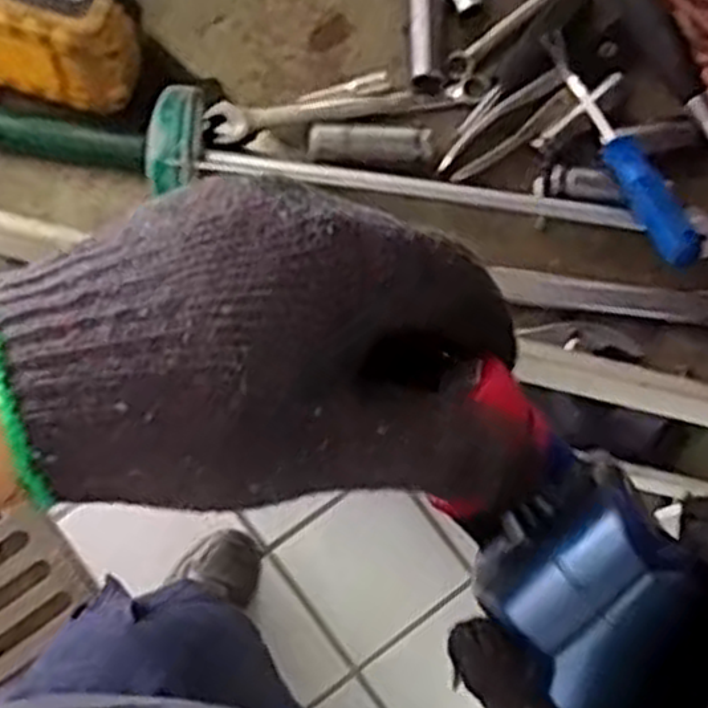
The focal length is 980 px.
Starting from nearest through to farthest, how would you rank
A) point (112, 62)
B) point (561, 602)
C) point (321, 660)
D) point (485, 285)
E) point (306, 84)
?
point (561, 602)
point (485, 285)
point (112, 62)
point (306, 84)
point (321, 660)

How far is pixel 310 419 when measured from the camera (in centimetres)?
25.6

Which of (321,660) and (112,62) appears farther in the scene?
(321,660)

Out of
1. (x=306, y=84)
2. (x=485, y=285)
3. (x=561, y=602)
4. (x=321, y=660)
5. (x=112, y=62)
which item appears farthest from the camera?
(x=321, y=660)

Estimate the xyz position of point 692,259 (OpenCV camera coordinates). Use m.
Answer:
(0.225, -0.063, 0.627)

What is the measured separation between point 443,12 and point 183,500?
537 millimetres

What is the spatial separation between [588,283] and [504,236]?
6.6 cm

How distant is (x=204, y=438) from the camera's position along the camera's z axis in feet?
0.832

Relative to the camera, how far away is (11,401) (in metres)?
0.248

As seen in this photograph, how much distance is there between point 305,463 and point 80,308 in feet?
0.221

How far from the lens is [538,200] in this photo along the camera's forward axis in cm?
67.2

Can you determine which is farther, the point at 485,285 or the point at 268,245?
the point at 485,285

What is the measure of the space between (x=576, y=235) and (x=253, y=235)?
44.6 cm

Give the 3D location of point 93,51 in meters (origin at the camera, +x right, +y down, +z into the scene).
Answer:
(-0.149, -0.178, 0.623)

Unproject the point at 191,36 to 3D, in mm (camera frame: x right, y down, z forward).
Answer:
(-108, -219, 720)

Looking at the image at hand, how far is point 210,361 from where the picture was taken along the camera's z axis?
0.249 meters

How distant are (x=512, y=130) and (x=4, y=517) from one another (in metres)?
1.007

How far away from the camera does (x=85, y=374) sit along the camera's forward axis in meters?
0.249

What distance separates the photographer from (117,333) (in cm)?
25.2

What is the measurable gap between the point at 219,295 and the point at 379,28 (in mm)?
516

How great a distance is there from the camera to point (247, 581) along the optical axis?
1370mm

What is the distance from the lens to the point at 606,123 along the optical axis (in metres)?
0.678
